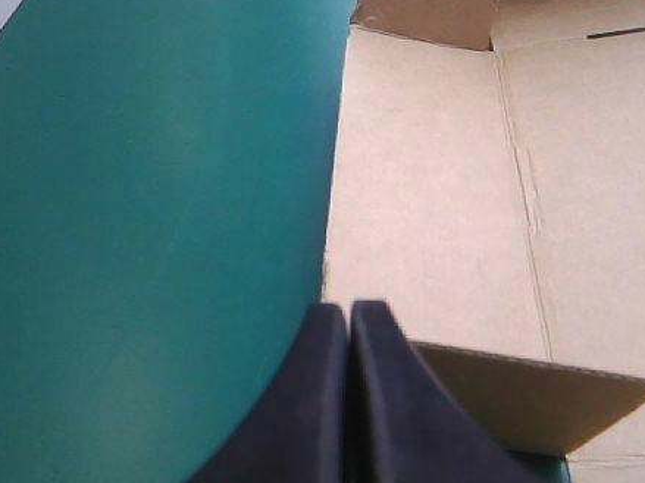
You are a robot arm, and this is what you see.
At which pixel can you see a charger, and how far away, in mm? The camera can't see the charger from here.
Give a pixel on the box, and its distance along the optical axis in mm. [641, 187], 362 millimeters
